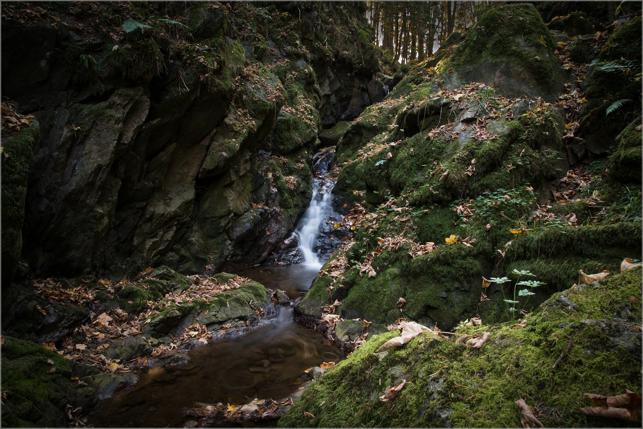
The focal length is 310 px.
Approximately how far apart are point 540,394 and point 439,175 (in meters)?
5.14

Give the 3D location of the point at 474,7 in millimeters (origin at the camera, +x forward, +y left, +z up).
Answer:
(21984, -10867, 14709)

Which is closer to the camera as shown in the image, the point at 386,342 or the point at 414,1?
the point at 386,342

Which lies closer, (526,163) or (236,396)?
(236,396)

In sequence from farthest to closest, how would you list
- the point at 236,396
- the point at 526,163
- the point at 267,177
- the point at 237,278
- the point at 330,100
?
1. the point at 330,100
2. the point at 267,177
3. the point at 237,278
4. the point at 526,163
5. the point at 236,396

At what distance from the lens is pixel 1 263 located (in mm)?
4703

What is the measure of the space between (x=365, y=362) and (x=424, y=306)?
281 cm

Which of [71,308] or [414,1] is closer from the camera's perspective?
[71,308]

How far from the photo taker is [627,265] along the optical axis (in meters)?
2.32

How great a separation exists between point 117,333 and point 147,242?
3.08 meters

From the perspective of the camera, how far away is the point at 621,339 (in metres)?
1.70

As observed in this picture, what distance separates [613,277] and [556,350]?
853 millimetres

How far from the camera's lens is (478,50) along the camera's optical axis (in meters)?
8.99

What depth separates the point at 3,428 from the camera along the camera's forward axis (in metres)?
3.08

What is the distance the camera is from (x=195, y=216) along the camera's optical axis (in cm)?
998

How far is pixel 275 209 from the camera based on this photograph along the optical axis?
12.2 metres

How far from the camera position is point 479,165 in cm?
593

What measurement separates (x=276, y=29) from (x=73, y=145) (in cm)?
1256

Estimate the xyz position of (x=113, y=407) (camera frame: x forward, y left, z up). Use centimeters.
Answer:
(427, 288, -267)

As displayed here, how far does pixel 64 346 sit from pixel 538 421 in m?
6.78

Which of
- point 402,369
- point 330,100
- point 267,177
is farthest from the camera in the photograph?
point 330,100

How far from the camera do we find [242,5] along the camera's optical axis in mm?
12734

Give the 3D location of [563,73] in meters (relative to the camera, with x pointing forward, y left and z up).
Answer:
(7.89, -6.18, 3.60)
